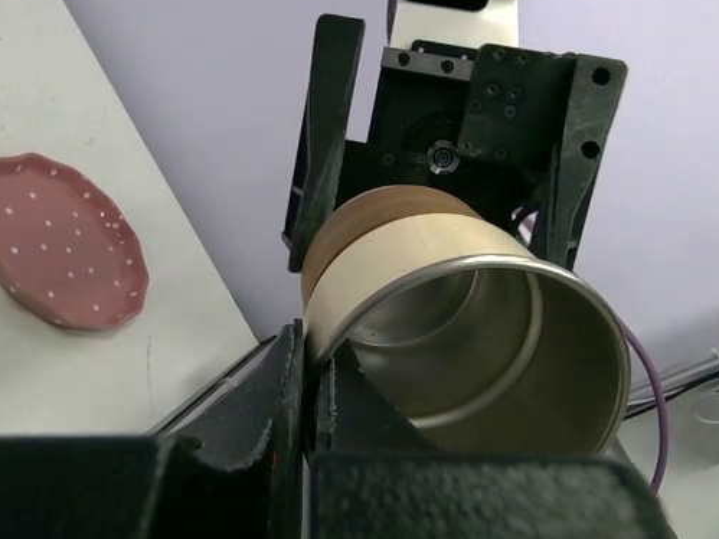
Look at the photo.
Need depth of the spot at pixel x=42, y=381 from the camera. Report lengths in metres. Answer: It's roughly 0.469 m from the lens.
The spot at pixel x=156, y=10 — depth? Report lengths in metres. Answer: Maybe 0.819 m.
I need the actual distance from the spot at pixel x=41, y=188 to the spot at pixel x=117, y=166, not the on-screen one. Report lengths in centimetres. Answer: Roughly 16.7 cm in a straight line.
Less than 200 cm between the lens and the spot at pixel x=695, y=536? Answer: Yes
